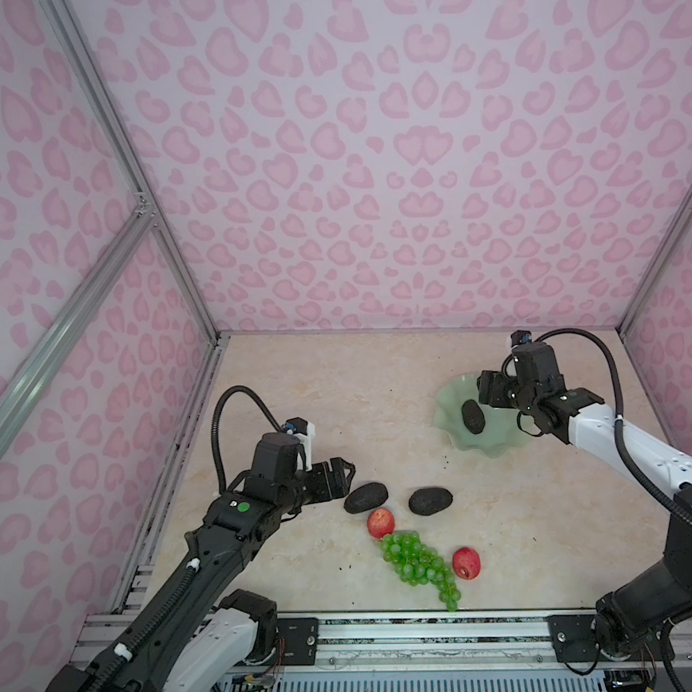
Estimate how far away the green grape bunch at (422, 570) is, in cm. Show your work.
Actual size ≈ 17.2 cm
Edges: (389, 534), (456, 605)
Apparent size = √((456 − 389)² + (605 − 534)²) = 98 px
Focal length ≈ 430 px
Distance from the camera = focal length × actual size ÷ apparent size = 430 × 17.2 ÷ 98 = 75.5 cm
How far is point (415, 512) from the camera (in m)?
0.87
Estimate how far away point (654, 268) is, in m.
1.09
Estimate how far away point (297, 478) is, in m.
0.69
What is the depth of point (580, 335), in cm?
74.3
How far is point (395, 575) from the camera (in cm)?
80.2
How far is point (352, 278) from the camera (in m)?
1.14
